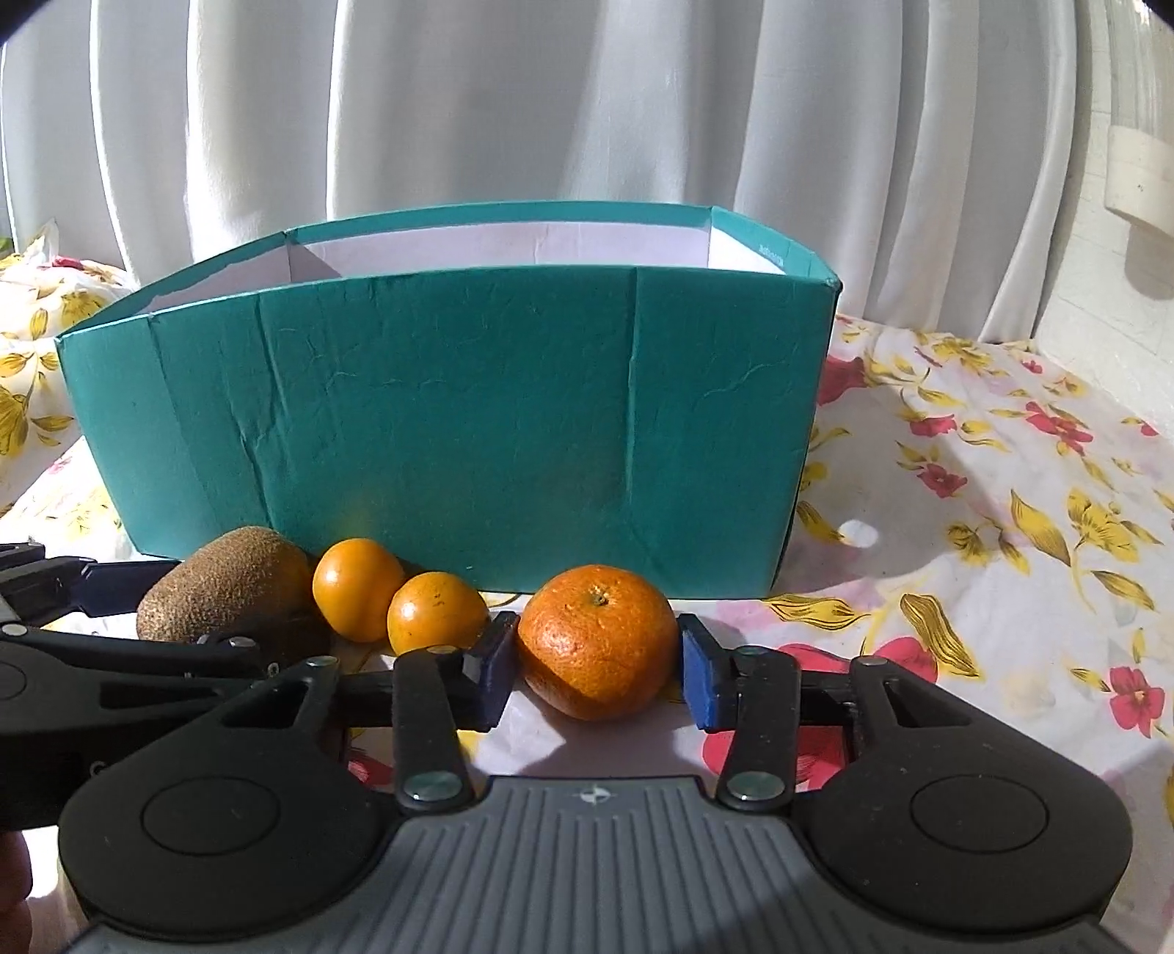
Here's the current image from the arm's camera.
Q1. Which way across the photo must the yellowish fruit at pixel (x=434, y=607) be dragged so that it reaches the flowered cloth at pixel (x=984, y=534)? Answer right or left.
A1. right

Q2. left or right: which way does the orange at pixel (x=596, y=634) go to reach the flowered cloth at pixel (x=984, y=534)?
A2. right

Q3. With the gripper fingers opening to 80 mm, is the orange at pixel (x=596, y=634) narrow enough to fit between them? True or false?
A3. true

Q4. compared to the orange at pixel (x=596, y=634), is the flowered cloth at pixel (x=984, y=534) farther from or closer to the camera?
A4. farther

